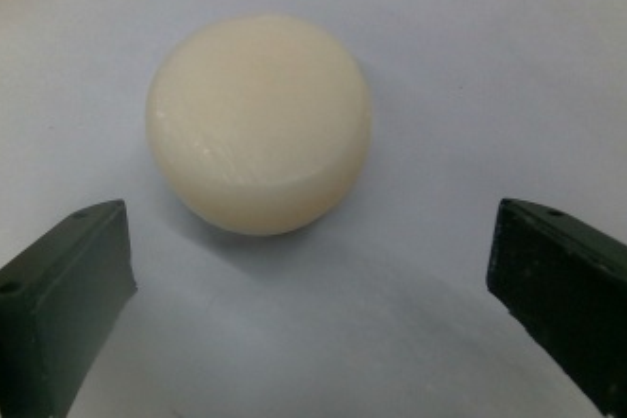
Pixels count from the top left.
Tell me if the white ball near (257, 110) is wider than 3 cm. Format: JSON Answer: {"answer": true}
